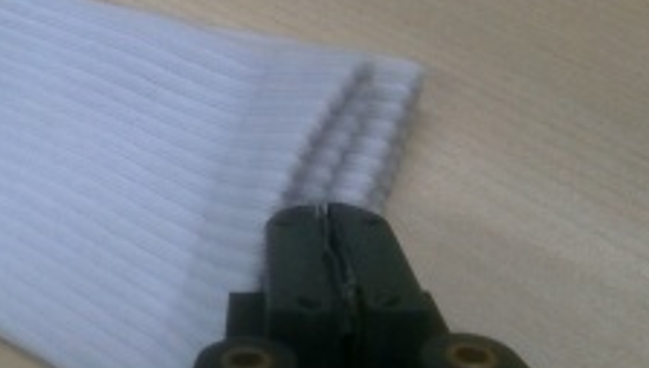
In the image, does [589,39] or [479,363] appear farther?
[589,39]

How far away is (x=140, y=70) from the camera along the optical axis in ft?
0.409

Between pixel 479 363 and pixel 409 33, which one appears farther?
pixel 409 33

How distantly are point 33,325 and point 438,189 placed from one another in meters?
0.084

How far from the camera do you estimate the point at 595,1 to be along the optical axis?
0.132 m

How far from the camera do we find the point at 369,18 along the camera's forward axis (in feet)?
0.443

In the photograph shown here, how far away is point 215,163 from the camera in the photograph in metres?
0.105

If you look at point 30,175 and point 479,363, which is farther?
point 30,175

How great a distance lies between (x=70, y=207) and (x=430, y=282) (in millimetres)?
73

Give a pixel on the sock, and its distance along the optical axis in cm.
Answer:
(53, 140), 13.0 cm

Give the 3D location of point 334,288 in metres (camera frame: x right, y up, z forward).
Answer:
(0.001, -0.013, 0.078)

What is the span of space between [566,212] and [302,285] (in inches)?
2.55

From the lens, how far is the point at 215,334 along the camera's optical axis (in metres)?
0.095

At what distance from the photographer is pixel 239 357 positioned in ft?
0.225

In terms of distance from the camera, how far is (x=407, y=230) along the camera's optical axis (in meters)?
0.122

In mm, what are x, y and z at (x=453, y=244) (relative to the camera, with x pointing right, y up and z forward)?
(24, -12, 120)

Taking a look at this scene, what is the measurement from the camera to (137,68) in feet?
0.417
